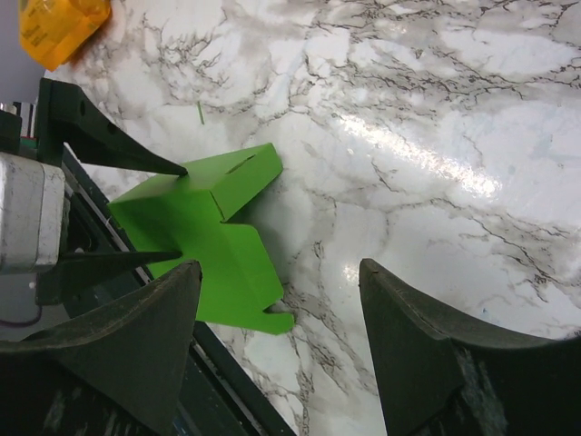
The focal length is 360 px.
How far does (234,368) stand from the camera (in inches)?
11.98

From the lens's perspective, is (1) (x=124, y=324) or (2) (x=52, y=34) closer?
(1) (x=124, y=324)

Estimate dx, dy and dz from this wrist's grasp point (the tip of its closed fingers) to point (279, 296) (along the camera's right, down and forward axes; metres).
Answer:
(-0.004, 0.036, 0.111)

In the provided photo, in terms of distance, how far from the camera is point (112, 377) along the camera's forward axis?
0.249 feet

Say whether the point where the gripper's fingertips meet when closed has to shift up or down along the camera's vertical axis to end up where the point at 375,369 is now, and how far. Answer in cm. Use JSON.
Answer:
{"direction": "down", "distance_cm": 3.1}

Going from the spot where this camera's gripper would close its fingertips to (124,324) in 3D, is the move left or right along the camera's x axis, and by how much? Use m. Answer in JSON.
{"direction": "left", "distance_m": 0.033}

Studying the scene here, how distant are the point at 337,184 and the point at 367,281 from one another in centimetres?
14.2

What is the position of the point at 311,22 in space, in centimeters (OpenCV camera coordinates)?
(1.6, -16.2, 29.1)

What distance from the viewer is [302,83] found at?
0.29 metres

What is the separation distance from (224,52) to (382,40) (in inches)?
6.51

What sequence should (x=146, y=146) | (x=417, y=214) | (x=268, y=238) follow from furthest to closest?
(x=146, y=146)
(x=268, y=238)
(x=417, y=214)

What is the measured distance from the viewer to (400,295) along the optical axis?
10.0cm

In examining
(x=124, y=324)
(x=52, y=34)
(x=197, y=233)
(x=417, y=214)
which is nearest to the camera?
(x=124, y=324)

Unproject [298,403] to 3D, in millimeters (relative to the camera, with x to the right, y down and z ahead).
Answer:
(4, 136, 263)

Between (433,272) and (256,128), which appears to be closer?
(433,272)

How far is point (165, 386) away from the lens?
10.6 cm

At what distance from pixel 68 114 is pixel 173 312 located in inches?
5.08

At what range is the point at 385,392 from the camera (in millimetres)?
108

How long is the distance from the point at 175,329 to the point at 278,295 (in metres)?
0.15

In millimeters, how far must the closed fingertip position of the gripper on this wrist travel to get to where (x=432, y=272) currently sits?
117

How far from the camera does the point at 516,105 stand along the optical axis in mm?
202

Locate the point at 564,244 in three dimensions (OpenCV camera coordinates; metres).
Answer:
(0.141, 0.013, 0.184)

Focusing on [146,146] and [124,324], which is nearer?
[124,324]

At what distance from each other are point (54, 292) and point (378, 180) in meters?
0.20

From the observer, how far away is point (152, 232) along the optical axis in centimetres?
27.9

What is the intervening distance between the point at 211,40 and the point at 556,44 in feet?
0.97

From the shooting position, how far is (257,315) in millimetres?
258
